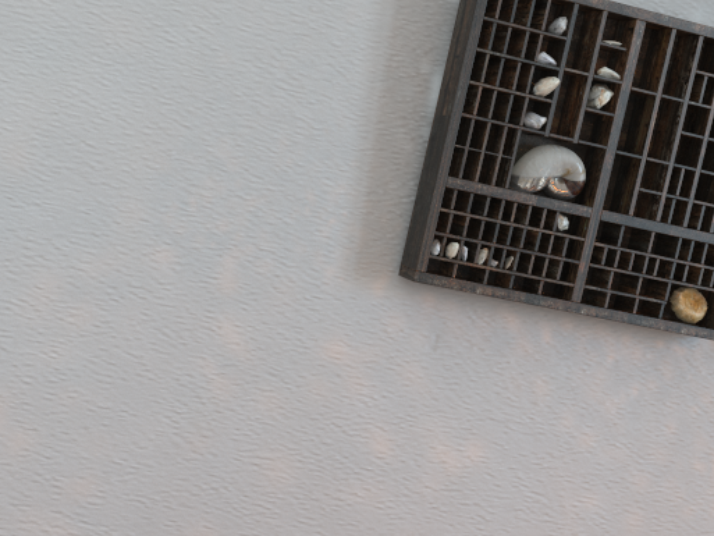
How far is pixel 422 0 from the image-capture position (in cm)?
165

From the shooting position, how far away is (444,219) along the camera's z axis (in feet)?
5.39

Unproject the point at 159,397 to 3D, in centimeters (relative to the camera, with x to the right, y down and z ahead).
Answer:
(-26, 17, 159)

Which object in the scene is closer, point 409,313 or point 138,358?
point 138,358

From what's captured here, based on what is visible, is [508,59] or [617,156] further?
[617,156]

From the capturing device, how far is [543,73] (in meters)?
1.69

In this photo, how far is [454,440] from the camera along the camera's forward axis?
1.73 metres

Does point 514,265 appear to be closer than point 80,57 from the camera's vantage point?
No

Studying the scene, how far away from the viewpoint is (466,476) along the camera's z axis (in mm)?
1740

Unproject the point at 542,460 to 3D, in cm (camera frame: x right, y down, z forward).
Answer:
(26, 27, 177)

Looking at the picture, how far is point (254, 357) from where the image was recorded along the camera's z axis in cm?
163

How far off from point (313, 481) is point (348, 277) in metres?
0.28

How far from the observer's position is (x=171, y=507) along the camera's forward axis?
161 cm

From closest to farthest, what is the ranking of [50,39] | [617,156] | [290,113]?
1. [50,39]
2. [290,113]
3. [617,156]

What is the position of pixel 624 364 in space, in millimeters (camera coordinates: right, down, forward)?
(374, 134, 1803)

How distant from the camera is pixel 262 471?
64.7 inches

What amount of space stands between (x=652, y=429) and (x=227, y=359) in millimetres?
633

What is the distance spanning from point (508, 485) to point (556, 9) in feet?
2.15

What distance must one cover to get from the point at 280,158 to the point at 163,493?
46 cm

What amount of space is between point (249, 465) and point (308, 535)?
0.13 metres

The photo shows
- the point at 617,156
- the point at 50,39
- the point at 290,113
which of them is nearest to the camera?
the point at 50,39

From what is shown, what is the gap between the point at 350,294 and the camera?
1660 millimetres

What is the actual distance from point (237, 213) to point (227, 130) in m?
0.11
